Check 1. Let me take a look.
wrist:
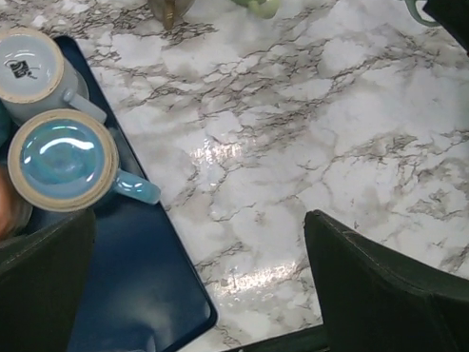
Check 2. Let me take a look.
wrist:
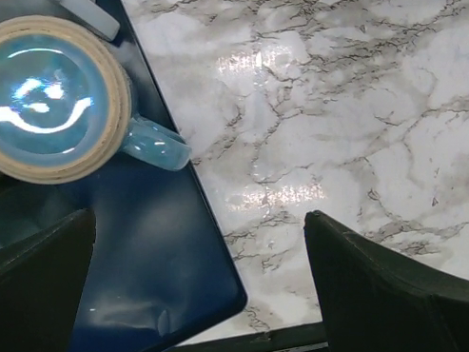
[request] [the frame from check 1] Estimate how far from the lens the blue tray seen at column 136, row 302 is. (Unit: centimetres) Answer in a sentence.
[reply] The blue tray seen at column 136, row 302 lies at roughly 40.0 centimetres from the camera.
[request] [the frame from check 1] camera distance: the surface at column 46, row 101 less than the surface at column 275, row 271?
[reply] yes
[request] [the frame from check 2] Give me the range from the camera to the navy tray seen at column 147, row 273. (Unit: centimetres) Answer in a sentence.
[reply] The distance between the lens and the navy tray seen at column 147, row 273 is 32.2 centimetres.
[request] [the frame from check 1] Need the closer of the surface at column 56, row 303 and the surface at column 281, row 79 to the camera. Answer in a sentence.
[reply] From the camera's viewpoint, the closer of the surface at column 56, row 303 and the surface at column 281, row 79 is the surface at column 56, row 303.
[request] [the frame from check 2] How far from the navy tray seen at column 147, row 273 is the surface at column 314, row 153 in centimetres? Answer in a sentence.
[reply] The navy tray seen at column 147, row 273 lies at a distance from the surface at column 314, row 153 of about 18.3 centimetres.
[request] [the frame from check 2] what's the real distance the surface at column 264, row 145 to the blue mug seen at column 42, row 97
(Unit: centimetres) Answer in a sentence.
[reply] distance from the surface at column 264, row 145 to the blue mug seen at column 42, row 97 is roughly 19.4 centimetres
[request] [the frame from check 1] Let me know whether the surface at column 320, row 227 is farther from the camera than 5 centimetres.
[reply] yes
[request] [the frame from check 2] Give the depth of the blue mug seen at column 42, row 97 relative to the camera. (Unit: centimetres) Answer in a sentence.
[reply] The camera is separated from the blue mug seen at column 42, row 97 by 17.7 centimetres.
